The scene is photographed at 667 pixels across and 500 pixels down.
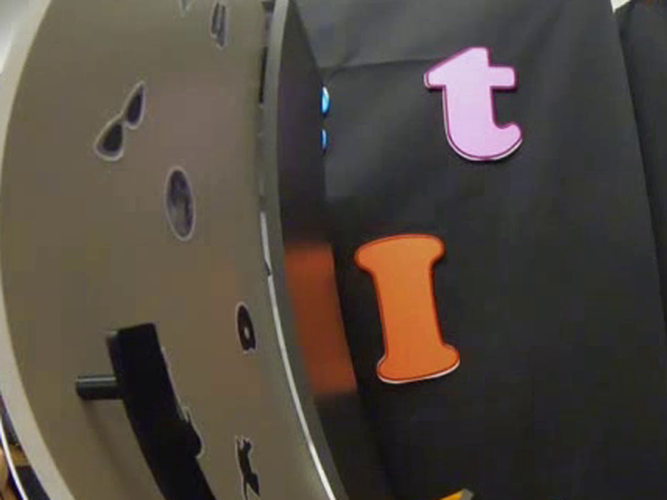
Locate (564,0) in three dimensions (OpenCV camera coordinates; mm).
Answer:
(501, -736, 1026)

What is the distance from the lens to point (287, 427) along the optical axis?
0.42 m

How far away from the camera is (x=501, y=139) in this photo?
98.5cm

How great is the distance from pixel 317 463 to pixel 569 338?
2.217ft

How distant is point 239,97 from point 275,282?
0.19 m

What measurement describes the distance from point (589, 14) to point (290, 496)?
125.8 cm

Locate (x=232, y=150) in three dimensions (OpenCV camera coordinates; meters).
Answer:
(-0.093, -0.092, 0.418)

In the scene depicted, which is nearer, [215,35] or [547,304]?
[215,35]

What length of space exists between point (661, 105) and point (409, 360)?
0.83 meters

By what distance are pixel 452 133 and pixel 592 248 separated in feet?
1.34

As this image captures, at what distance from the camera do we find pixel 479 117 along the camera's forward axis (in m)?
1.00

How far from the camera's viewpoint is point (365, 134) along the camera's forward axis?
3.358ft

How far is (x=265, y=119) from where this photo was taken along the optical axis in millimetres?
496

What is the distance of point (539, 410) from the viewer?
3.009 ft

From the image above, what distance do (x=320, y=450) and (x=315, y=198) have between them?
1.239 ft

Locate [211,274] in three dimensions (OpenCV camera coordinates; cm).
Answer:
(-8.7, 1.7, 33.8)

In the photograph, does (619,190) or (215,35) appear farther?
(619,190)

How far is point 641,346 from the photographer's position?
0.87 metres

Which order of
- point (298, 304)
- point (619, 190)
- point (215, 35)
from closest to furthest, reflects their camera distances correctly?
point (215, 35), point (298, 304), point (619, 190)

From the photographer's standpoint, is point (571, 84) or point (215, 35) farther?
point (571, 84)

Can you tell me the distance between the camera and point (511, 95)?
101.3cm

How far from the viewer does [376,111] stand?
1029mm

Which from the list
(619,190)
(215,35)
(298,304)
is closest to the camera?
(215,35)
